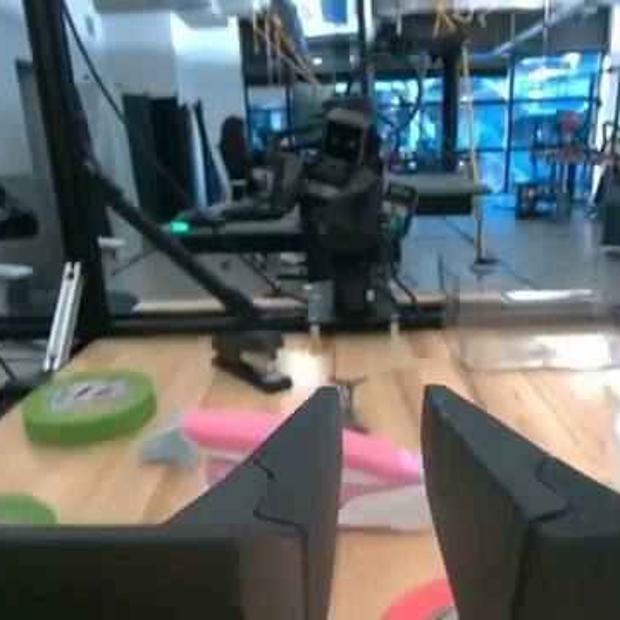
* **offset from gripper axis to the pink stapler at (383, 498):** 0.023 m right / 0.190 m down.
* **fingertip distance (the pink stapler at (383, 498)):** 0.282 m.
